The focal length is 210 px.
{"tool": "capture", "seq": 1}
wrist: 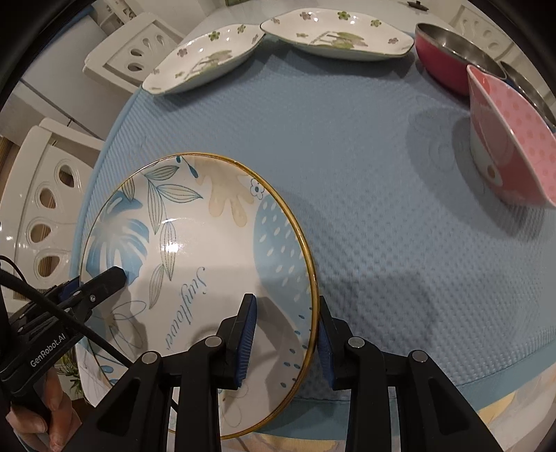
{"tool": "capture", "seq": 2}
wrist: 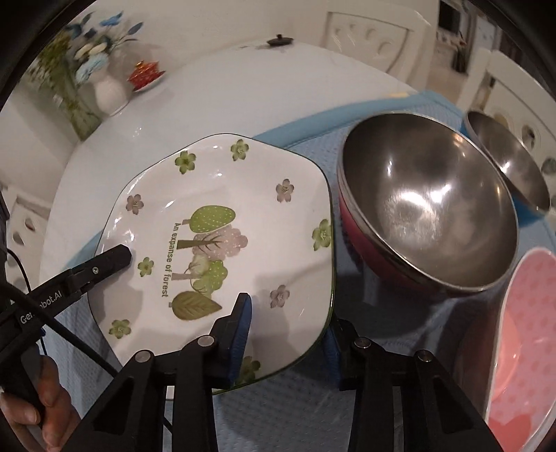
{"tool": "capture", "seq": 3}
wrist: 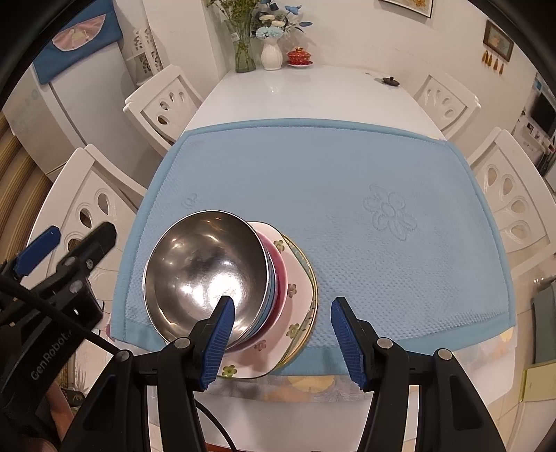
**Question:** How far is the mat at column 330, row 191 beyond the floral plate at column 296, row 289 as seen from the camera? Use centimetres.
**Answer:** 11.0

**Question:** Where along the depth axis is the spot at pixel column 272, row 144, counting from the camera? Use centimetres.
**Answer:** 40.0

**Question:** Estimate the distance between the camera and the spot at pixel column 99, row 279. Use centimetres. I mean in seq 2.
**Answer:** 11.7

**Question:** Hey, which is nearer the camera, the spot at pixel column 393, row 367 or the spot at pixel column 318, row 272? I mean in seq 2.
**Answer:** spot at pixel column 393, row 367

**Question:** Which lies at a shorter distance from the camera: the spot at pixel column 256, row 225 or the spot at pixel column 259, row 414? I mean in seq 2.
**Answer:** spot at pixel column 259, row 414

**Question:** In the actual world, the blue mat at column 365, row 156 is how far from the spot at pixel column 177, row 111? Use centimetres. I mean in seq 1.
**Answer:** 21.0

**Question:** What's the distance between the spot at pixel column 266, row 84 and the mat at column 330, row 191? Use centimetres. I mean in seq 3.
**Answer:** 55.4

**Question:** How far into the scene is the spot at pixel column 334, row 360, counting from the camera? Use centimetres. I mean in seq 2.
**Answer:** 7.6

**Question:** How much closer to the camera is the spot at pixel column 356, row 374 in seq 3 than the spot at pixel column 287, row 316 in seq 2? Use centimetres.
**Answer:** 4.1

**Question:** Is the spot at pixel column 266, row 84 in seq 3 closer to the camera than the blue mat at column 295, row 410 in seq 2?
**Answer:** No

